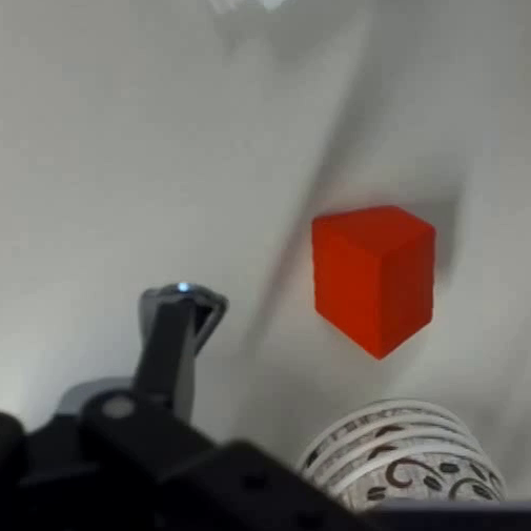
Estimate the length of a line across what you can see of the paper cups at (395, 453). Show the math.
Actual size ≈ 7.6 cm
Opposite edges: (298, 460), (481, 447)
Size in the image = √((481 − 298)² + (460 − 447)²) = 183 px
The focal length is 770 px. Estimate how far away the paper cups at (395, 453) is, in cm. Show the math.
Distance from the camera = focal length × actual size / size in the image = 770 × 7.6 / 183 = 32.0 cm
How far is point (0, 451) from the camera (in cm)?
10.3
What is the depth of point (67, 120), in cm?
24.8
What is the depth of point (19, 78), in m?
0.24
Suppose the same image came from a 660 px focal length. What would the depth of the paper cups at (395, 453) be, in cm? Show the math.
Distance from the camera = focal length × actual size / size in the image = 660 × 7.6 / 183 = 27.4 cm
